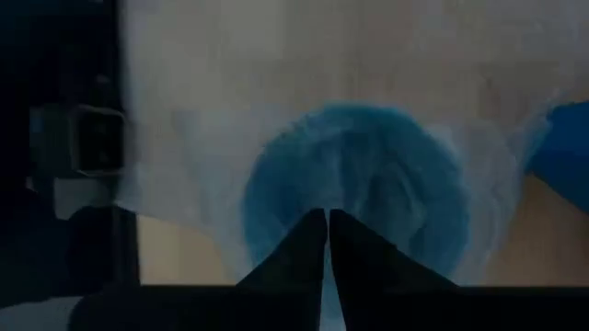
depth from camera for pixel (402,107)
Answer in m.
0.20 m
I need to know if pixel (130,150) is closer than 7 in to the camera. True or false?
false
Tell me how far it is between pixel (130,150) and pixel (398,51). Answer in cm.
21 cm
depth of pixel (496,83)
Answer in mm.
195 mm
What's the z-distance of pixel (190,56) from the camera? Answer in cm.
22 cm
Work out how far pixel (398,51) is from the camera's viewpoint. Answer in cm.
20 cm
